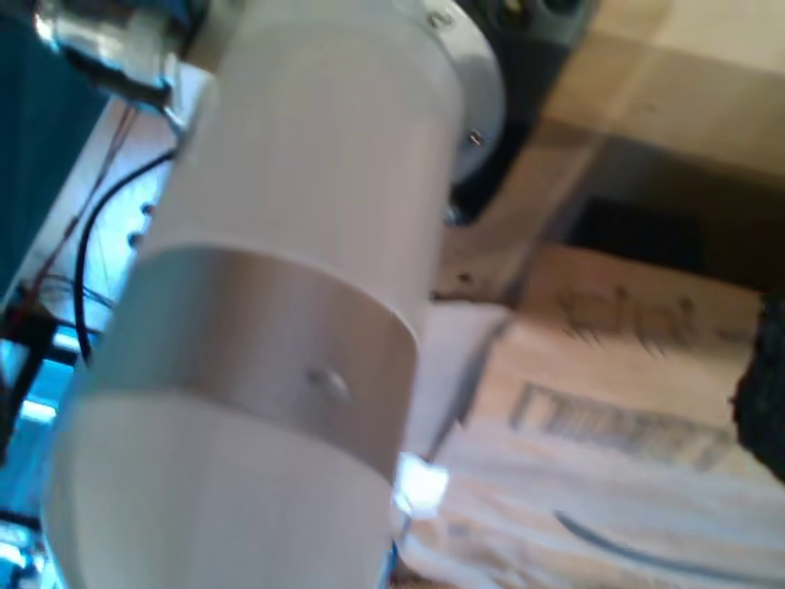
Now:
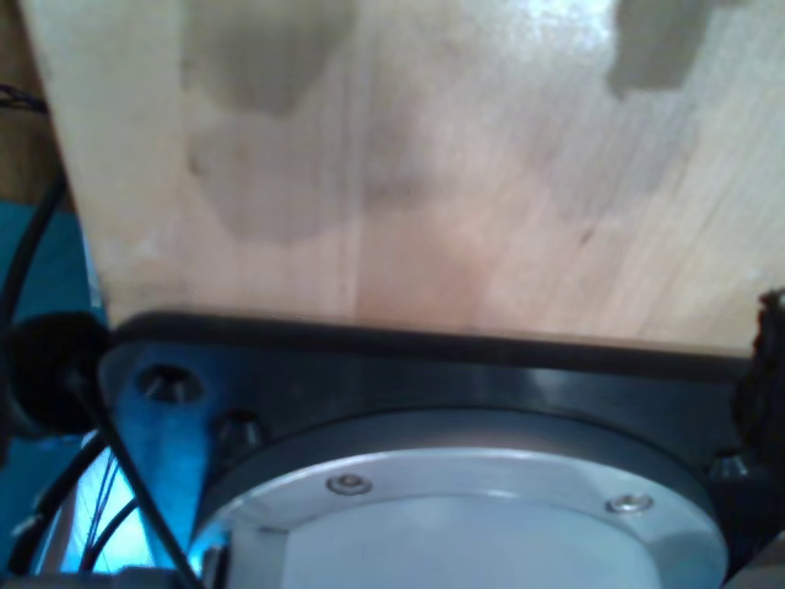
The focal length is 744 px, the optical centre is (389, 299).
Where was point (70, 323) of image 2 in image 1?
out of view
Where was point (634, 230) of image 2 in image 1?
out of view
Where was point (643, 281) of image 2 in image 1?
out of view
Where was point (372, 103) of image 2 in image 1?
out of view
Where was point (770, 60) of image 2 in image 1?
out of view
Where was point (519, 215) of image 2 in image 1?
out of view
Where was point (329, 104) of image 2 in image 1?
out of view
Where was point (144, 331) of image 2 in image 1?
out of view
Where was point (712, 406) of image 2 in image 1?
out of view
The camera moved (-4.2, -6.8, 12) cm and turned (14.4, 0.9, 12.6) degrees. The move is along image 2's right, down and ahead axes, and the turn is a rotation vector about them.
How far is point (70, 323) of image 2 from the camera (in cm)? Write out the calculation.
Same point in image 1: out of view, so can't triangulate
Depth ~ 15.0 cm
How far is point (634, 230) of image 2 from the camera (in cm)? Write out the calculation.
Same point in image 1: out of view, so can't triangulate
Depth ~ 11.6 cm
